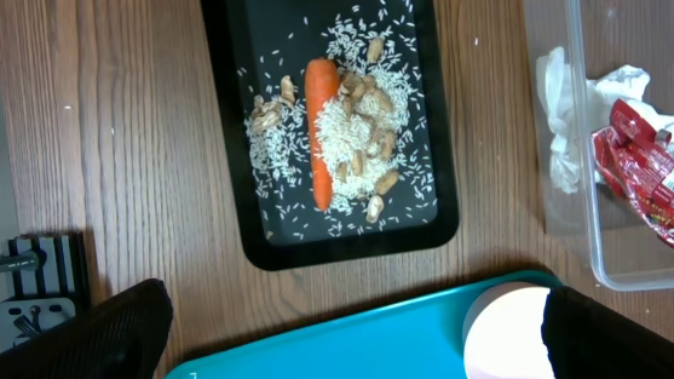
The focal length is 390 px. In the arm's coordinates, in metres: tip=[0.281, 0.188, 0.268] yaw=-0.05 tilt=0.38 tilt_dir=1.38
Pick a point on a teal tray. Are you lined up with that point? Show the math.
Teal tray: at (396, 342)
Spot straight below the gripper: (340, 178)
Error right in the picture ≈ 0.055 m
Error up in the picture ≈ -0.161 m
Picture right, in the arm's axes = (cos(yaw), sin(yaw)) = (cos(-0.05), sin(-0.05)) = (0.999, -0.050)
Picture up, in the arm's axes = (-sin(yaw), cos(yaw)) = (0.050, 0.999)
Move = error right · picture right + error up · picture up = 0.055 · (0.999, -0.050) + (-0.161) · (0.050, 0.999) = (0.047, -0.164) m
New position = tip + move = (0.281, 0.188) + (0.047, -0.164) = (0.328, 0.024) m
Length of the move = √(0.047² + (-0.164)²) = 0.171 m
Lined up (within 0.02 m)? 0.171 ≥ 0.02, so no
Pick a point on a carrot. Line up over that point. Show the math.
Carrot: at (323, 82)
Spot straight below the gripper: (340, 178)
Error right in the picture ≈ -0.016 m
Error up in the picture ≈ 0.082 m
Picture right, in the arm's axes = (cos(yaw), sin(yaw)) = (cos(-0.05), sin(-0.05)) = (0.999, -0.050)
Picture up, in the arm's axes = (-sin(yaw), cos(yaw)) = (0.050, 0.999)
Move = error right · picture right + error up · picture up = -0.016 · (0.999, -0.050) + 0.082 · (0.050, 0.999) = (-0.012, 0.083) m
New position = tip + move = (0.281, 0.188) + (-0.012, 0.083) = (0.269, 0.271) m
Length of the move = √((-0.012)² + 0.083²) = 0.084 m
Lined up before the move (within 0.02 m)? 0.084 ≥ 0.02, so no
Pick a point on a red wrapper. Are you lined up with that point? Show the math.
Red wrapper: at (643, 173)
Spot straight below the gripper: (340, 178)
Error right in the picture ≈ 0.233 m
Error up in the picture ≈ 0.013 m
Picture right, in the arm's axes = (cos(yaw), sin(yaw)) = (cos(-0.05), sin(-0.05)) = (0.999, -0.050)
Picture up, in the arm's axes = (-sin(yaw), cos(yaw)) = (0.050, 0.999)
Move = error right · picture right + error up · picture up = 0.233 · (0.999, -0.050) + 0.013 · (0.050, 0.999) = (0.233, 0.001) m
New position = tip + move = (0.281, 0.188) + (0.233, 0.001) = (0.514, 0.189) m
Length of the move = √(0.233² + 0.001²) = 0.233 m
Lined up (within 0.02 m)? 0.233 ≥ 0.02, so no
